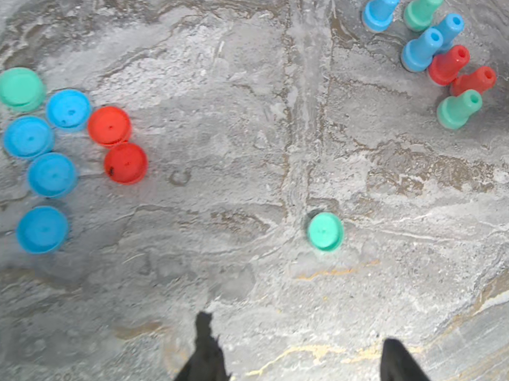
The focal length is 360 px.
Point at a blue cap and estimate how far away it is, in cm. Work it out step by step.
Position in the image: (42, 228)
Endpoints: (25, 214), (58, 246)
Apparent span = sqrt((58 - 25)^2 + (246 - 214)^2) = 46 px
Physical span: about 2.6 cm
Distance from the camera = focal length * physical span / apparent span = 360 * 2.6 / 46 = 20.3 cm
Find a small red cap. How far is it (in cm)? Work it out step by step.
Position in the image: (127, 158)
Endpoints: (104, 163), (147, 163)
Apparent span = 147 - 104 = 43 px
Physical span: about 2.7 cm
Distance from the camera = focal length * physical span / apparent span = 360 * 2.7 / 43 = 22.6 cm
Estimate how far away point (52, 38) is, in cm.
25.0
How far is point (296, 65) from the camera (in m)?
0.292
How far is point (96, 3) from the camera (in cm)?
26.4
